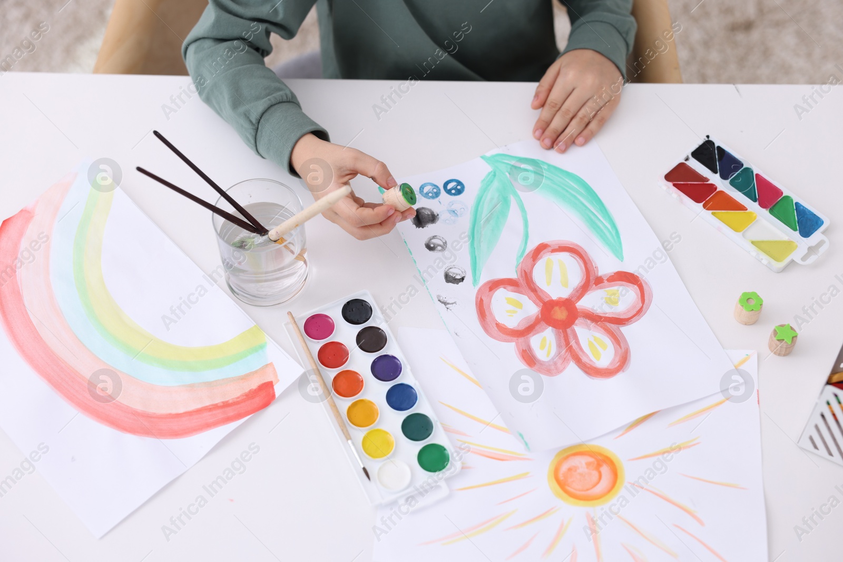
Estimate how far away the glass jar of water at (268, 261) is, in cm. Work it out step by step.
Opposite edges: (260, 178), (260, 306)
Actual size: about 15.3 cm
Size in pixels = 306 - 178 = 128 px
Focal length: about 630 px
Distance = focal length * actual size / size in pixels = 630 * 15.3 / 128 = 75.3 cm
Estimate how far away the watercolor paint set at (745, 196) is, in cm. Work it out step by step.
Opposite edges: (679, 161), (816, 259)
Actual size: about 22.1 cm
Size in pixels = sqrt((816 - 679)^2 + (259 - 161)^2) = 168 px
Distance = focal length * actual size / size in pixels = 630 * 22.1 / 168 = 82.9 cm
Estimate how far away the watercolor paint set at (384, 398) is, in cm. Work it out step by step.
Opposite edges: (327, 303), (426, 504)
Actual size: about 24.7 cm
Size in pixels = sqrt((426 - 327)^2 + (504 - 303)^2) = 224 px
Distance = focal length * actual size / size in pixels = 630 * 24.7 / 224 = 69.5 cm
